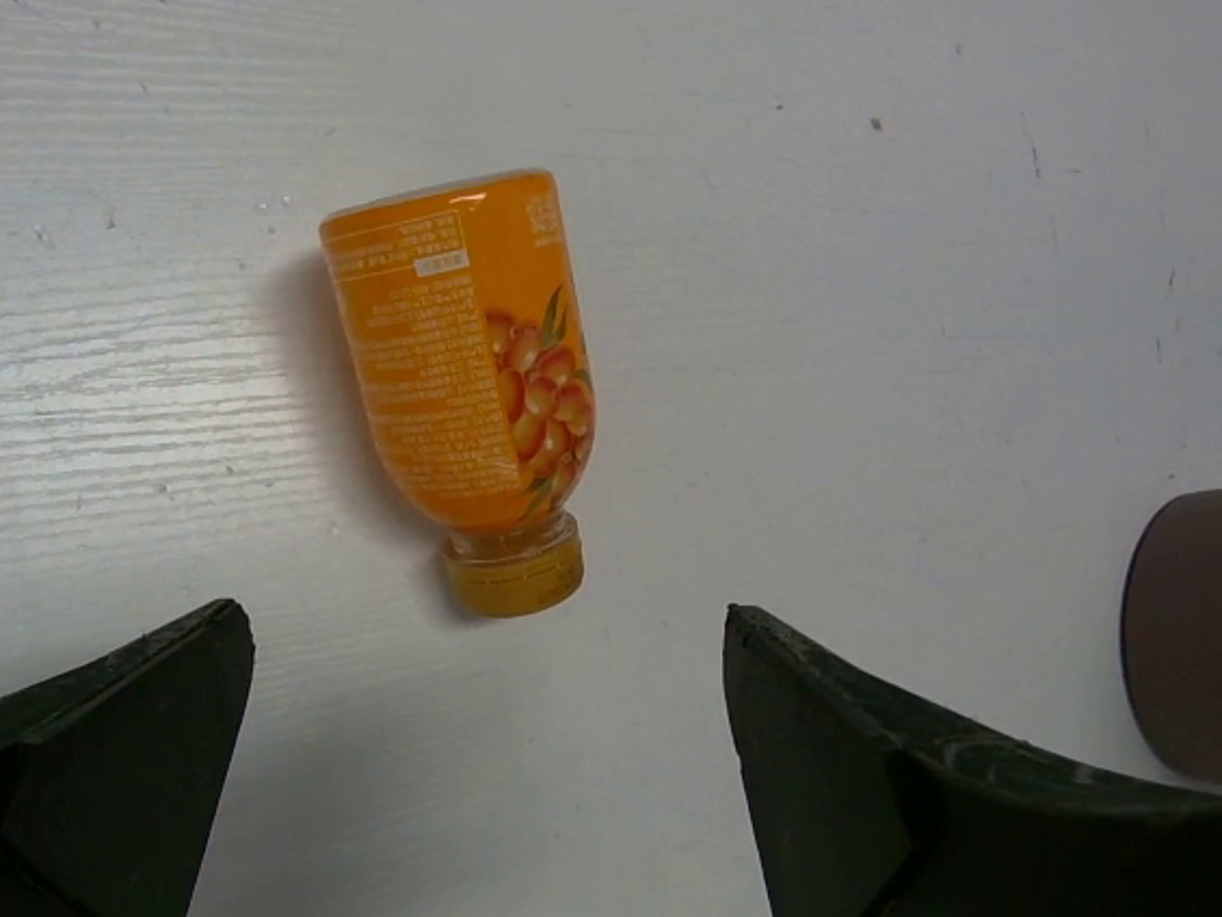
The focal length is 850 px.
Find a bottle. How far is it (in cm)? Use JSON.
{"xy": [450, 275], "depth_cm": 19.9}
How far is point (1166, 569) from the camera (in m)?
0.42
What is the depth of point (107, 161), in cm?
22.9
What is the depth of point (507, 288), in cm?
20.4
